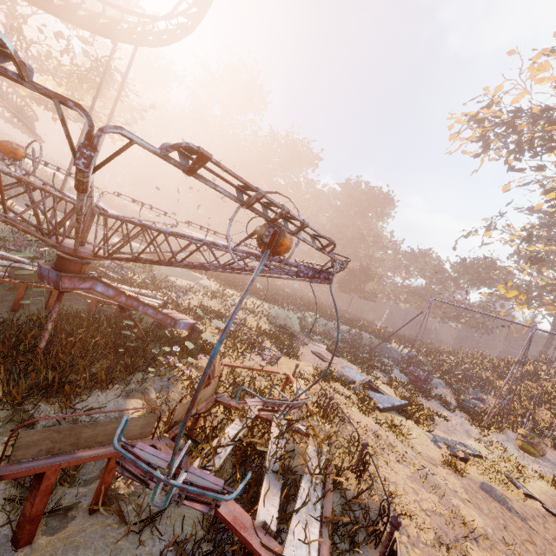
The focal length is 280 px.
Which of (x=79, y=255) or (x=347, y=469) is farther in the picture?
(x=347, y=469)

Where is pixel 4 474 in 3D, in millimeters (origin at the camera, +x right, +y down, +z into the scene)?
(-2716, 1956, 2764)

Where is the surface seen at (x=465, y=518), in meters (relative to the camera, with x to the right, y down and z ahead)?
(4.02, 5.16, 5.98)

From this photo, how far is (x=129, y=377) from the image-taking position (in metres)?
6.27

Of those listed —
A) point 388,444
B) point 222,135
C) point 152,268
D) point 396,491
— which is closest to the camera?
point 396,491

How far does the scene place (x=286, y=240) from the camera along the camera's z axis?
3.54m

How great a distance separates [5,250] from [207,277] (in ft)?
45.5

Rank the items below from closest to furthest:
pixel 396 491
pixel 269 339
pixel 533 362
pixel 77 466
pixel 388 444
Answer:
pixel 77 466
pixel 396 491
pixel 388 444
pixel 269 339
pixel 533 362

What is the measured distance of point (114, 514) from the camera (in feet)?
11.6

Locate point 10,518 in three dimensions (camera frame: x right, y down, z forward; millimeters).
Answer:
(-3189, 2867, 3318)

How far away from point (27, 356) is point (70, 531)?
387 centimetres

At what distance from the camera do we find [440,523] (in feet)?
18.3

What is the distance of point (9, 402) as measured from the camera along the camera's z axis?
4531 millimetres

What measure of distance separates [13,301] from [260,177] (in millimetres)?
54175

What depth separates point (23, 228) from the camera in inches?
162

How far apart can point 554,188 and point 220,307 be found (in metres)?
26.5

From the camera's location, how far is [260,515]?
10.9 ft

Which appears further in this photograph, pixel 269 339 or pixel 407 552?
pixel 269 339

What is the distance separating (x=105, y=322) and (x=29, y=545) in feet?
17.6

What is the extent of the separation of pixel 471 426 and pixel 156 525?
635 inches

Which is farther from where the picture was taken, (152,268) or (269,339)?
(152,268)

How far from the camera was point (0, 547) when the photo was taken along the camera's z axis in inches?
119

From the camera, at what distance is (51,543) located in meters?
3.15
